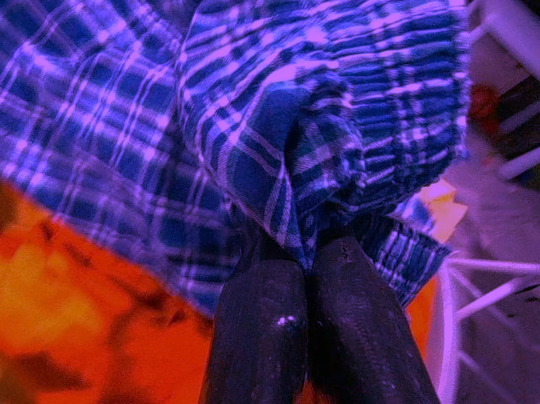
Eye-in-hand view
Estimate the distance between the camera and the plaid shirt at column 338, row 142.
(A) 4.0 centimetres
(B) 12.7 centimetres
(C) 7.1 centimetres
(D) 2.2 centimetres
C

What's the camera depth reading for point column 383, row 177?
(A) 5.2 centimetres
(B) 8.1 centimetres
B

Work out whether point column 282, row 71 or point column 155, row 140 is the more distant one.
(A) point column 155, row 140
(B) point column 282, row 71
A

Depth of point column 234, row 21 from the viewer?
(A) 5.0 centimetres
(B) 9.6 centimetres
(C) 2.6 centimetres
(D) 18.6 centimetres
B

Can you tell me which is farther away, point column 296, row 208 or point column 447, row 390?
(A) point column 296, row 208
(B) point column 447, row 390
B

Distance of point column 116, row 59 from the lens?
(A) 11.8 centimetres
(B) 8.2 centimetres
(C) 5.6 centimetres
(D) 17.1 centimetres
A

